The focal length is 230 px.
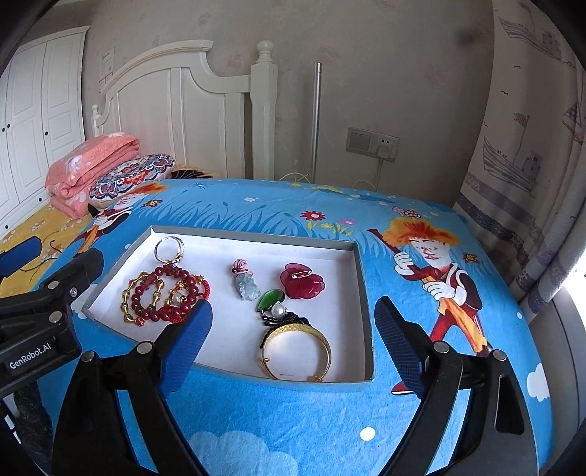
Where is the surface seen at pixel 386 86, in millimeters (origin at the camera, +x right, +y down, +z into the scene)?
(292, -491, 549)

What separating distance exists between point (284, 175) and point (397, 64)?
592 mm

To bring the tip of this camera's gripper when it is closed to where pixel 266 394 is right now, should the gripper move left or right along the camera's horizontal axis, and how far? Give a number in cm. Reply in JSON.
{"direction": "left", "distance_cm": 2.4}

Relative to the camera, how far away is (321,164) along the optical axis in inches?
30.56

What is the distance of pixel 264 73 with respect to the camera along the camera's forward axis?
58.7cm

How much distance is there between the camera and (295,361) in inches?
6.89

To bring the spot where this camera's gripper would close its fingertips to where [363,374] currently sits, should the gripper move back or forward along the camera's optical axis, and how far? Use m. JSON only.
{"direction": "forward", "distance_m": 0.025}

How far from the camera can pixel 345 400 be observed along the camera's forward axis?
0.15 meters

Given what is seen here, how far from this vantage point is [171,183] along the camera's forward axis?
18.39 inches

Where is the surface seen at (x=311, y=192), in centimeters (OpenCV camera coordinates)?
(3.3, -9.9, 44.5)

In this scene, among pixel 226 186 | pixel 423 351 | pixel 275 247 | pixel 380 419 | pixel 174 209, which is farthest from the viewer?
pixel 226 186

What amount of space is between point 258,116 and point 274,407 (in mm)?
788

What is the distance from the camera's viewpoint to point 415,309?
224mm

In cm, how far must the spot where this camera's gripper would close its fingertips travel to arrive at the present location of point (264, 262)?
14.7

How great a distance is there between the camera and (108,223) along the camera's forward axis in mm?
339

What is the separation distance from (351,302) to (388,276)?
7.5 centimetres

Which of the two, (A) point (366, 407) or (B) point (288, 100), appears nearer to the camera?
(A) point (366, 407)

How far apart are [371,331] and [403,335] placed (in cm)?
10.0

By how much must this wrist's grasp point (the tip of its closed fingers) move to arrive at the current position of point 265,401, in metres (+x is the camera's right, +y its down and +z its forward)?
(-0.024, 0.091, 0.018)

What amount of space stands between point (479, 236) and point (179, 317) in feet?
1.85

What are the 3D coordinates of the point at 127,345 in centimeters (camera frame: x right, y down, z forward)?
(-17.0, 10.5, 16.5)

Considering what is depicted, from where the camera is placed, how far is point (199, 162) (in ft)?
2.94

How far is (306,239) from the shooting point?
271 mm

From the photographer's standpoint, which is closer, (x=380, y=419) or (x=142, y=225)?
(x=380, y=419)

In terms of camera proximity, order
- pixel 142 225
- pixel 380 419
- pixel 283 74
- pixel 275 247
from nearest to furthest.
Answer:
pixel 380 419 < pixel 275 247 < pixel 142 225 < pixel 283 74

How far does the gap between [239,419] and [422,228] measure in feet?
1.31

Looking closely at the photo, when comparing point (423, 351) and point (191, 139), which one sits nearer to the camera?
point (423, 351)
